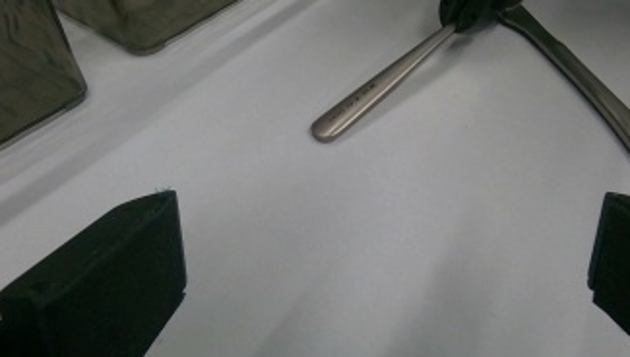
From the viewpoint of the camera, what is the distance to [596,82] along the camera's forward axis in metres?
0.206

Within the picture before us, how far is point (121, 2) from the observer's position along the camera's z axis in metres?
0.185

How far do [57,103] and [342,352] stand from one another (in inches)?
5.84

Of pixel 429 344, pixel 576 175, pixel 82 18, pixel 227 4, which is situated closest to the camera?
pixel 429 344

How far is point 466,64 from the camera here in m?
0.221

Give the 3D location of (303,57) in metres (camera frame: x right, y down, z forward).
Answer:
(-0.006, -0.062, 0.216)

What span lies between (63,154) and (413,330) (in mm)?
146

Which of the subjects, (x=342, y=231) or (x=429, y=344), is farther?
(x=342, y=231)

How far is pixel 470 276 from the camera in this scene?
145 mm

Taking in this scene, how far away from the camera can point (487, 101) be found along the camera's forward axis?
203 millimetres

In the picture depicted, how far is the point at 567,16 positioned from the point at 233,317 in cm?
27.1

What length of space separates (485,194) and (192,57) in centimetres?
15.1

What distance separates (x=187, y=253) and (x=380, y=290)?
0.067 m

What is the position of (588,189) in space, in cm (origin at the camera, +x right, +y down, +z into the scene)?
(11.8, 0.5, 17.2)

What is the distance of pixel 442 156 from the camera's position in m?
0.179

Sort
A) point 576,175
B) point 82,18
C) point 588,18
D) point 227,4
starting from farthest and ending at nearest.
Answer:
point 588,18
point 227,4
point 82,18
point 576,175

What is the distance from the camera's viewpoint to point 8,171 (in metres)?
0.163

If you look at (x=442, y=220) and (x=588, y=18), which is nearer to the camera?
(x=442, y=220)

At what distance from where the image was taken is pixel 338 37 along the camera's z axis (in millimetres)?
228

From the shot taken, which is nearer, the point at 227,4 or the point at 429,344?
the point at 429,344

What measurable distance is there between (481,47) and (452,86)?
0.140 ft

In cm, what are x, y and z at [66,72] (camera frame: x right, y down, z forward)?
(-9.8, -4.2, 17.4)

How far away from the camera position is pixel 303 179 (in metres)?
0.168
